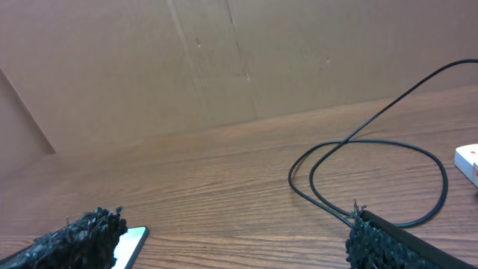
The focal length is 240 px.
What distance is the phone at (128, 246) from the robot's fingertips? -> 330 millimetres
